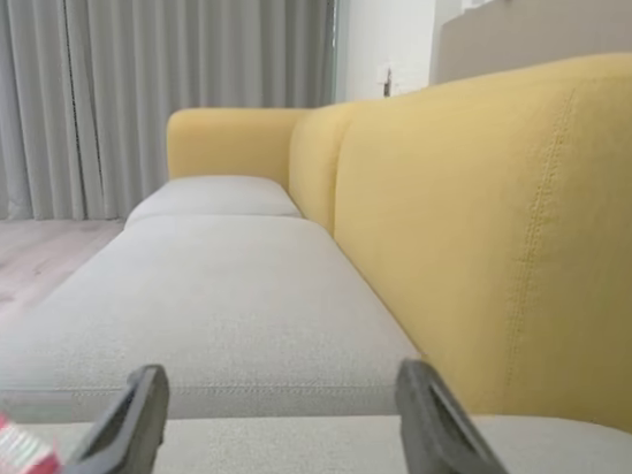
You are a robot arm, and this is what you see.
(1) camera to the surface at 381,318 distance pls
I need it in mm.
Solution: 803
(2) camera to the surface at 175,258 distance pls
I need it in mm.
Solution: 1006
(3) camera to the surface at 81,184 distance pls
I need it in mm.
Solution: 3578
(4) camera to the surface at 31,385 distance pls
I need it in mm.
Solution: 576
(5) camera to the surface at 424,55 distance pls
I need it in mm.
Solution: 1904
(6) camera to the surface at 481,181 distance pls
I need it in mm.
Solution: 658
